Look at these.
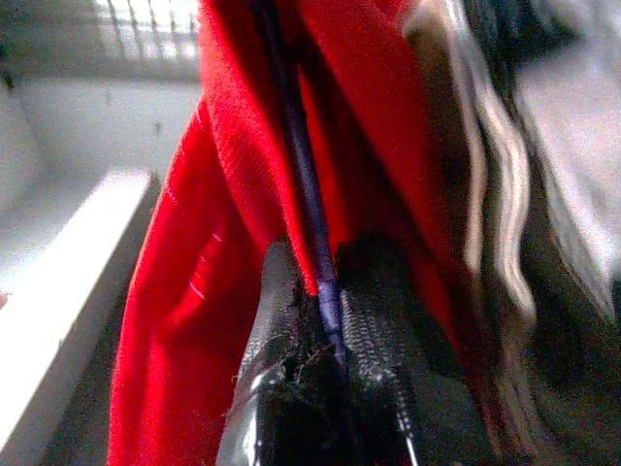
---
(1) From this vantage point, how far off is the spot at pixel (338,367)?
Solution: 2.5 inches.
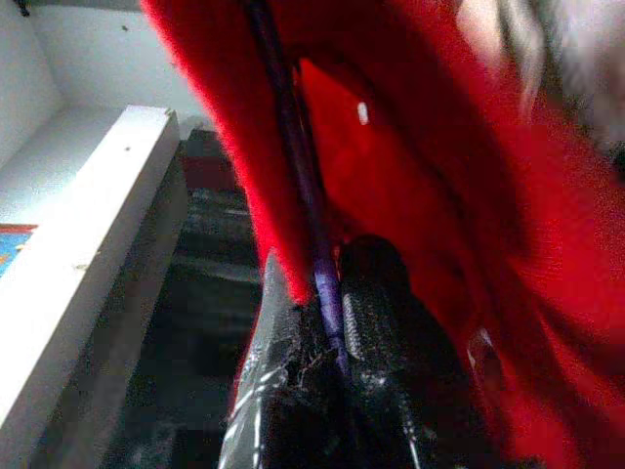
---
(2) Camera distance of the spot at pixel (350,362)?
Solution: 2.5 inches.
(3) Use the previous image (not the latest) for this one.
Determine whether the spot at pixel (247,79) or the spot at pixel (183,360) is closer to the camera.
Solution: The spot at pixel (247,79).
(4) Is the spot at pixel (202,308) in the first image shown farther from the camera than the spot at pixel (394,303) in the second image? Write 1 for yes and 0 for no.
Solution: 1
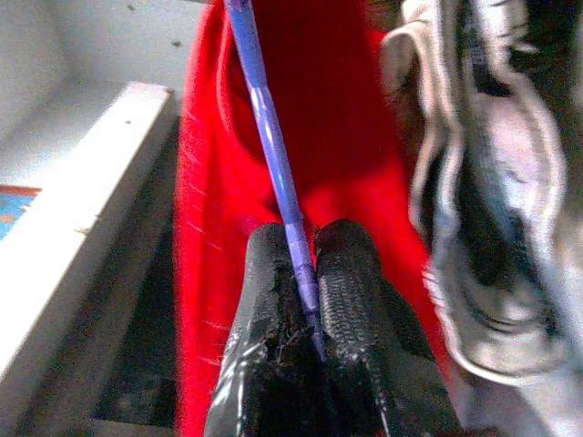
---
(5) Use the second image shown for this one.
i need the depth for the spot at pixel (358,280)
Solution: 2.8 inches.
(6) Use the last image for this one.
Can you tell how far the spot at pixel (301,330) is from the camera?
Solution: 2.5 inches.
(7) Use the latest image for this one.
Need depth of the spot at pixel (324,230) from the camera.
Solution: 3.3 inches.
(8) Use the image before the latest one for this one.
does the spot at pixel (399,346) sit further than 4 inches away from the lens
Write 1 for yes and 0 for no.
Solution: 0
